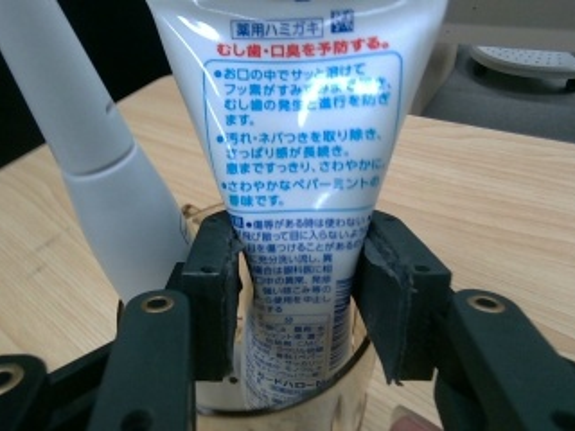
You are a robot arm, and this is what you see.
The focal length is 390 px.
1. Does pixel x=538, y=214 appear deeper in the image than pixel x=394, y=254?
yes
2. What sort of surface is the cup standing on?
A light wood-grain tabletop
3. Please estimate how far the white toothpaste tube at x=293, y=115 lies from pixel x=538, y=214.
24.9 cm
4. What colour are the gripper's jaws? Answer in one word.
Black
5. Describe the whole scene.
A dark gripper is closed around a white toothpaste tube with blue and red Japanese text, which stands in a clear, amber-tinted cup. A white, slender object leans in the cup to the left of the tube. The cup is on a light wooden table, with darker areas in the background.
